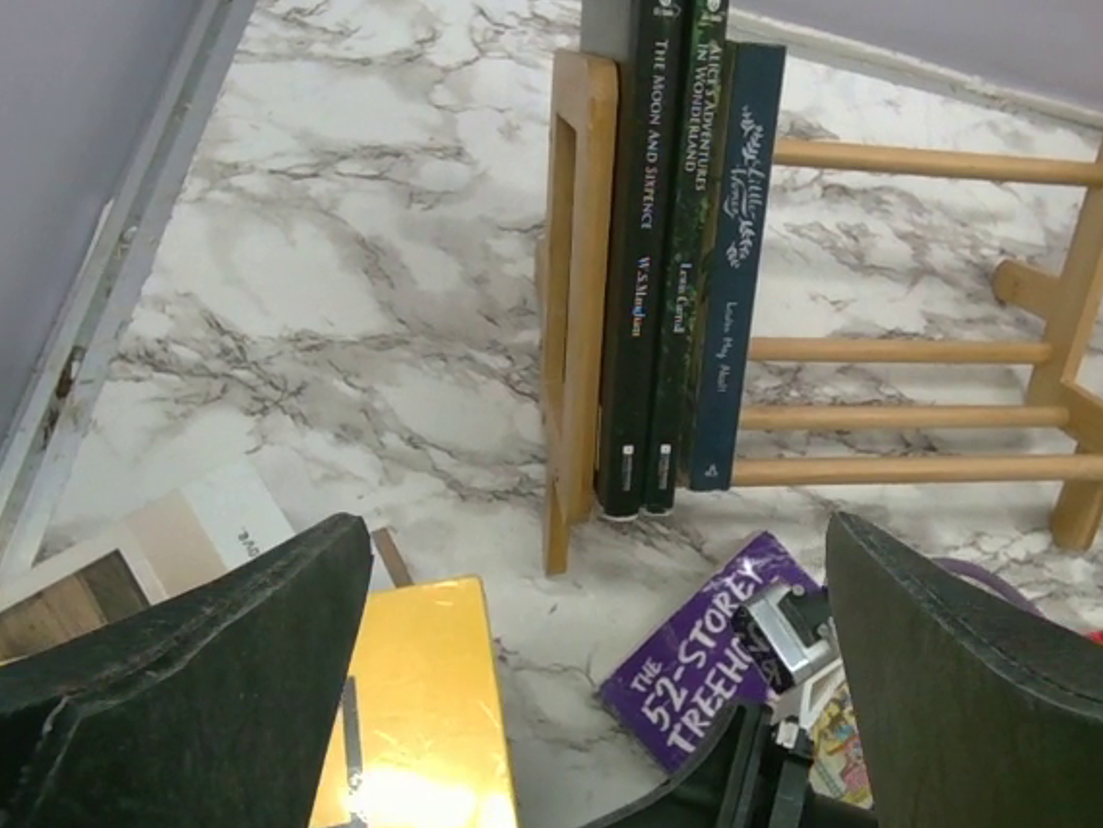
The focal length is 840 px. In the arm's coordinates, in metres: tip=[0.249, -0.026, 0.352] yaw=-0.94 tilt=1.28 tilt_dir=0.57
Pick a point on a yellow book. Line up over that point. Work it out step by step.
Yellow book: at (413, 811)
Spot straight below the gripper: (488, 698)
Offset right in the image ≈ -0.032 m
Offset up in the image ≈ -0.052 m
Image right, in the arm's axes = (cos(yaw), sin(yaw)) = (cos(-0.94), sin(-0.94)) = (0.590, -0.808)
Image up, in the arm's axes = (-sin(yaw), cos(yaw)) = (0.808, 0.590)
Move = offset right * image right + offset up * image up = -0.032 * (0.590, -0.808) + (-0.052) * (0.808, 0.590) = (-0.061, -0.005) m
New position = tip + move = (0.249, -0.026) + (-0.061, -0.005) = (0.188, -0.031) m
Distance to move = sqrt((-0.061)^2 + (-0.005)^2) = 0.061 m
Lined up already (within 0.02 m)? 0.061 >= 0.02, so no
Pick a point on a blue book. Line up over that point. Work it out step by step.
Blue book: at (727, 274)
Spot straight below the gripper: (488, 698)
Offset right in the image ≈ 0.080 m
Offset up in the image ≈ 0.157 m
Image right, in the arm's axes = (cos(yaw), sin(yaw)) = (cos(-0.94), sin(-0.94)) = (0.590, -0.808)
Image up, in the arm's axes = (-sin(yaw), cos(yaw)) = (0.808, 0.590)
Move = offset right * image right + offset up * image up = 0.080 * (0.590, -0.808) + 0.157 * (0.808, 0.590) = (0.174, 0.028) m
New position = tip + move = (0.249, -0.026) + (0.174, 0.028) = (0.423, 0.002) m
Distance to move = sqrt(0.174^2 + 0.028^2) = 0.176 m
Lined up already (within 0.02 m)? 0.176 >= 0.02, so no
